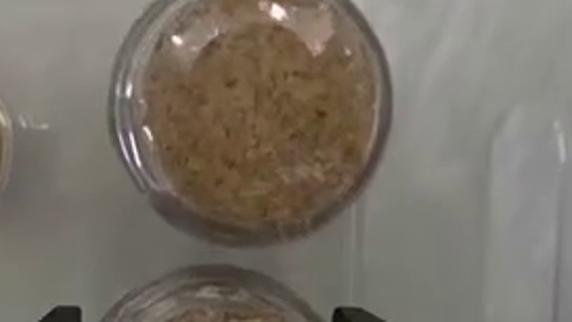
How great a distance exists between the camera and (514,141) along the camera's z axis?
169 millimetres

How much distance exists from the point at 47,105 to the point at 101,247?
0.117 feet

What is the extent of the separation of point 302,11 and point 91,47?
0.274 ft

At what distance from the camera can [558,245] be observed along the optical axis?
0.172 meters

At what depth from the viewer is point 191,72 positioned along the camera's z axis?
83 millimetres

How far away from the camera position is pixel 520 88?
0.169 m

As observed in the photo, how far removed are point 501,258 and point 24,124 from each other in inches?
4.58

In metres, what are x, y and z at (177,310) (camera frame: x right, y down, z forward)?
(-0.014, 0.020, 0.087)

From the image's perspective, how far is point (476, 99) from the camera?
168 mm

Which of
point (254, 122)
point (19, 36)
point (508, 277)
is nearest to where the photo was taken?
point (254, 122)

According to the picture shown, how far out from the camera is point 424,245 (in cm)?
16.7

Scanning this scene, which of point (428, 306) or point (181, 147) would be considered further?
point (428, 306)

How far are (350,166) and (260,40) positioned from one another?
0.019 metres

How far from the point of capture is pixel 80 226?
154 mm

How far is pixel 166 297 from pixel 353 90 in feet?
0.117

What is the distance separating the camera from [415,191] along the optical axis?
0.546 ft

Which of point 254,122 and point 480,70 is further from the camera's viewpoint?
point 480,70

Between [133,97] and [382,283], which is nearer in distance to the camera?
[133,97]

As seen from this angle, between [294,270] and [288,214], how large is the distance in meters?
0.078

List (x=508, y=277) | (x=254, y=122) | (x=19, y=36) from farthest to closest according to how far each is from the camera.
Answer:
(x=508, y=277) > (x=19, y=36) > (x=254, y=122)

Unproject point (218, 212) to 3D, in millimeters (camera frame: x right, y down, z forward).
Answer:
(-9, 6, 85)

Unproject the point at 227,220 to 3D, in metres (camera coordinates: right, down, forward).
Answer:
(-0.008, 0.008, 0.086)

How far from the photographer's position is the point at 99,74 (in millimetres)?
154
